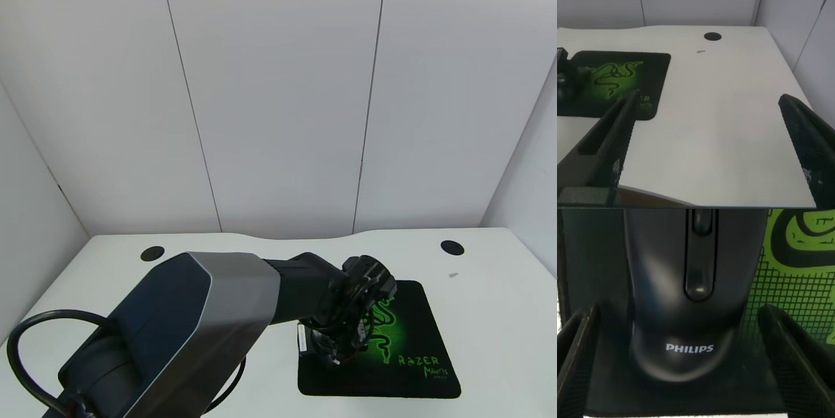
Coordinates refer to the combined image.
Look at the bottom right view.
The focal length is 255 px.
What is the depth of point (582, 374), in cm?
9.2
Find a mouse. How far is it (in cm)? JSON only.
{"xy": [690, 267], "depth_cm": 9.2}
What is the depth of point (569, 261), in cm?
12.4
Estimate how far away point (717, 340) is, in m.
0.107
